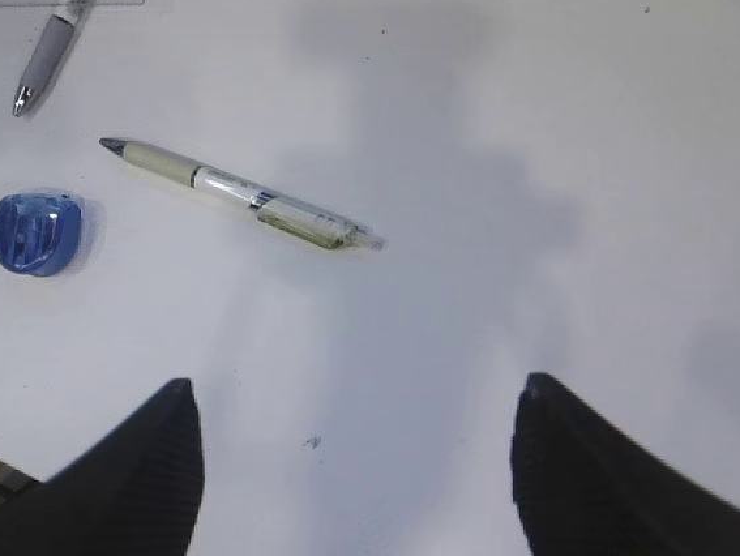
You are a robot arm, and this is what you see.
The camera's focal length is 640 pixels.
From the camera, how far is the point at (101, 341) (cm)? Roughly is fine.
32 cm.
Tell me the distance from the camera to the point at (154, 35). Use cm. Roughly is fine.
33 cm.
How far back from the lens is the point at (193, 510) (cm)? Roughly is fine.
11 cm.
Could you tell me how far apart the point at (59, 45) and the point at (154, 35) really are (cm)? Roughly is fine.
5 cm.
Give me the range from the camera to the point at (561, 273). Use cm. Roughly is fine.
30 cm.
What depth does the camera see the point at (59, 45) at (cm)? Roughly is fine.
33 cm.
